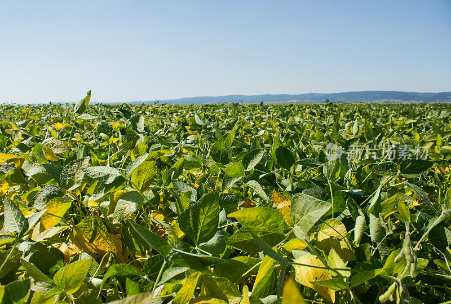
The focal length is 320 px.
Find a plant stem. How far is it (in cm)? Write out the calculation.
Position in the image: (159, 276)
Opposite edges: (152, 293), (166, 259)
Size in pixels = √((166 - 152)² + (293 - 259)²) = 37 px
Physical size ≈ 5.6 cm
Distance from the camera = focal length · physical size / size in pixels = 320 · 5.6 / 37 = 48.4 cm
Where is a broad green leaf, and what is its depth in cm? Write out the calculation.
Position in the image: (250, 241)
Opposite edges: (226, 241), (284, 237)
Size in pixels = √((284 - 226)² + (241 - 237)²) = 58 px
Physical size ≈ 9.7 cm
Distance from the camera = focal length · physical size / size in pixels = 320 · 9.7 / 58 = 53.5 cm
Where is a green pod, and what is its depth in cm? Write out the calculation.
Position in the image: (408, 249)
Opposite edges: (406, 235), (410, 262)
Size in pixels = √((410 - 406)² + (262 - 235)²) = 27 px
Physical size ≈ 3.5 cm
Distance from the camera = focal length · physical size / size in pixels = 320 · 3.5 / 27 = 41.5 cm
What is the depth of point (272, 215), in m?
0.487
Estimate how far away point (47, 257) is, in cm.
65.0
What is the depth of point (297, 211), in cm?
49.4
